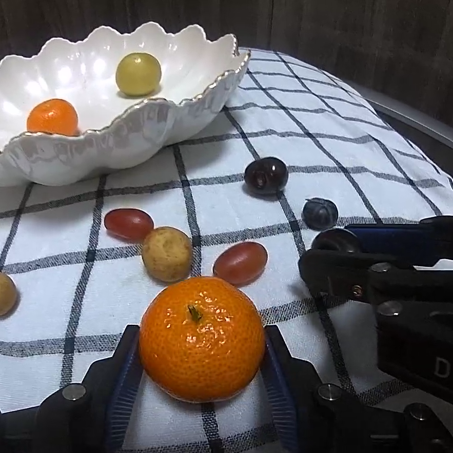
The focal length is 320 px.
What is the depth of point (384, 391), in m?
0.12
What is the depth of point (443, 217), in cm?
11.1
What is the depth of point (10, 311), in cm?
14.4
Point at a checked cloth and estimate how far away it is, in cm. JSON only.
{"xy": [51, 366], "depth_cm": 12.7}
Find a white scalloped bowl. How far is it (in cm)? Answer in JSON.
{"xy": [82, 148], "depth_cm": 15.2}
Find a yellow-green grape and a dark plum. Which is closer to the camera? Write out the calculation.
Yellow-green grape: pixel (138, 74), depth ≈ 26.5 cm
Dark plum: pixel (265, 177), depth ≈ 18.6 cm
Comparison: 18.6 < 26.5
Closer: dark plum
